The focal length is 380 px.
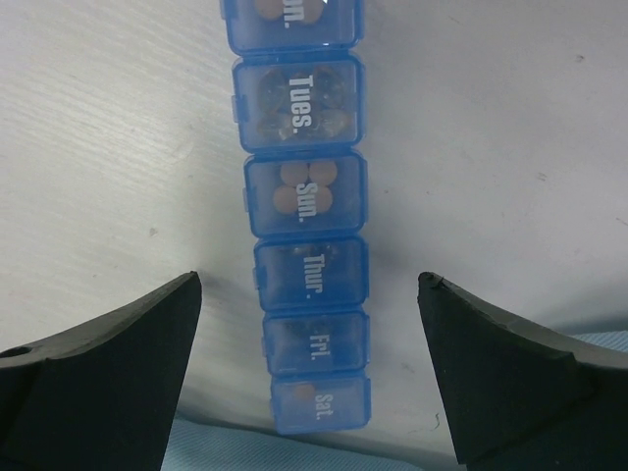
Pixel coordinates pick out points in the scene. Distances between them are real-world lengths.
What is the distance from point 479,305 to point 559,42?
10.0 cm

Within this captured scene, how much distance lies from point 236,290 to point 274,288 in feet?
0.096

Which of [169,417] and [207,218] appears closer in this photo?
[169,417]

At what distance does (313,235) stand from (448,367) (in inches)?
2.37

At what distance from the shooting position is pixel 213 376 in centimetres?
17.0

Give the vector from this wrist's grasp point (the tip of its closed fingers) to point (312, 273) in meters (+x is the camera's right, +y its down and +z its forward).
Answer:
(0.001, -0.004, -0.016)

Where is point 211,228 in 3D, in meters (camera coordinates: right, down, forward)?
(-0.040, -0.003, 0.148)

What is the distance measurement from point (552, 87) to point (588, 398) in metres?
0.121

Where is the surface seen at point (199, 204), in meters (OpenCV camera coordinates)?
(-0.043, -0.012, 0.145)

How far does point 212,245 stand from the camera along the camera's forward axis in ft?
0.493

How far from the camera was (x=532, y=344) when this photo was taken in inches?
3.15

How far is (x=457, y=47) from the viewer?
0.132m

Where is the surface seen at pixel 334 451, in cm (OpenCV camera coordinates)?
(0.9, 9.9, 17.6)

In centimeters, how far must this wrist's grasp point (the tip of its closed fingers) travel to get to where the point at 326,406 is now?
5.1

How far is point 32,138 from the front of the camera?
13.4 centimetres

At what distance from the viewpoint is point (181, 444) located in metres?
0.154

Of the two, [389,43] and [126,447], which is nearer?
[126,447]

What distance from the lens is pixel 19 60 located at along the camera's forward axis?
0.126 m

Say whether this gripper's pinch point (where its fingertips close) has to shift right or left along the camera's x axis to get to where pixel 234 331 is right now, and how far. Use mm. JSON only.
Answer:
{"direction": "left", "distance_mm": 32}

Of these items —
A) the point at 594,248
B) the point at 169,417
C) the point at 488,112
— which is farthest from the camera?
the point at 594,248

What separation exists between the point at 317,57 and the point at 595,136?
0.112m

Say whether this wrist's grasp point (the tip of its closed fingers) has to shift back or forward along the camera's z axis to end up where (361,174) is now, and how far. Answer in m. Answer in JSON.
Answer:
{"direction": "back", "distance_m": 0.025}

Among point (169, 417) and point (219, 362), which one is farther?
point (219, 362)

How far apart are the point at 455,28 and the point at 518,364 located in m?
0.110

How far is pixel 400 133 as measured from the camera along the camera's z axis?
14.1cm

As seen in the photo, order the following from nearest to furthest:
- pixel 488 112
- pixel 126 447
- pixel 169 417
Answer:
pixel 126 447 → pixel 169 417 → pixel 488 112

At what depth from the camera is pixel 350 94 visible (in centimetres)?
11.8
